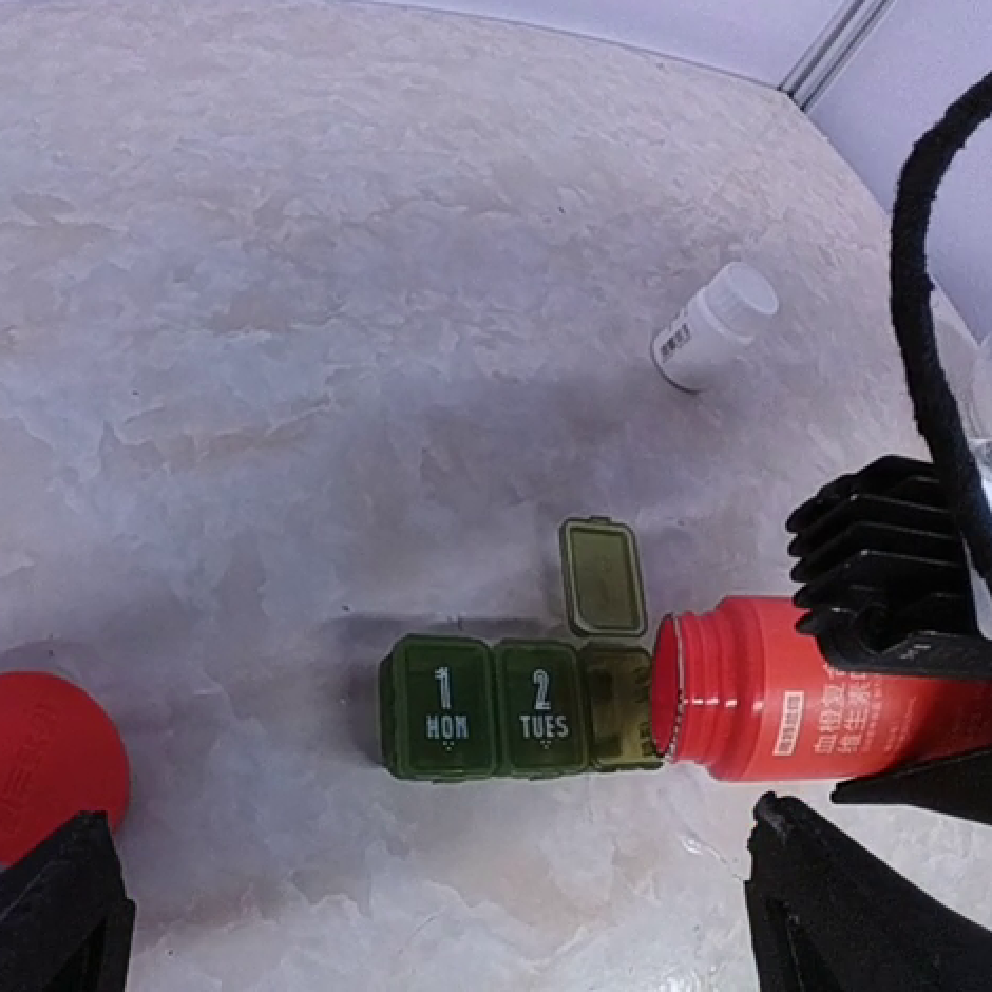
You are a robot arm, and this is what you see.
<question>In the camera's view, which way would the round red cap near column 32, row 754 need to slide to line up with the glossy red bottle near column 750, row 706: left or right?
A) right B) left</question>
<answer>A</answer>
<question>If I tell someone to run a cable straight from the camera to one object, which needs less cable, the white bottle near column 727, row 315 or the round red cap near column 32, row 754?
A) the round red cap B) the white bottle</question>
<answer>A</answer>
<question>If the photo is flipped horizontally, on which side of the round red cap near column 32, row 754 would the white bottle near column 727, row 315 appear: left or right?
A) left B) right</question>
<answer>A</answer>
<question>If you counted objects on each side of the photo's vertical midline, which side's count, right or left, would leave out the glossy red bottle near column 750, row 706?
A) left B) right</question>
<answer>A</answer>
<question>When painting this scene from back to front, would the glossy red bottle near column 750, row 706 be painted after the white bottle near column 727, row 315?
A) no B) yes</question>
<answer>B</answer>
<question>If a scanner read this picture from top to bottom, which of the round red cap near column 32, row 754 or the white bottle near column 727, row 315 would get scanned last?
A) the white bottle B) the round red cap</question>
<answer>B</answer>
